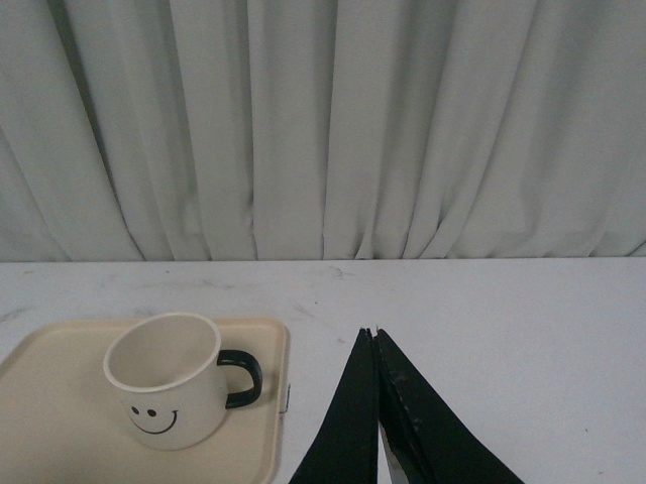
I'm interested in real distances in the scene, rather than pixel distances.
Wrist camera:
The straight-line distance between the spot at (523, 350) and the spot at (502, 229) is 0.191 metres.
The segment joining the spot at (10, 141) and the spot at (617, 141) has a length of 0.750 metres.
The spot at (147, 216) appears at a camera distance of 0.571 metres.
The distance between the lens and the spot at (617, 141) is 0.495 metres.
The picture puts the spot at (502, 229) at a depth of 0.580 metres.
